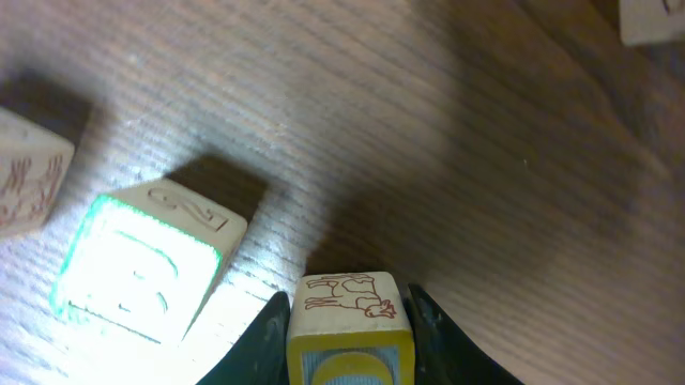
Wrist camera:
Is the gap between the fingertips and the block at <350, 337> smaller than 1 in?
Yes.
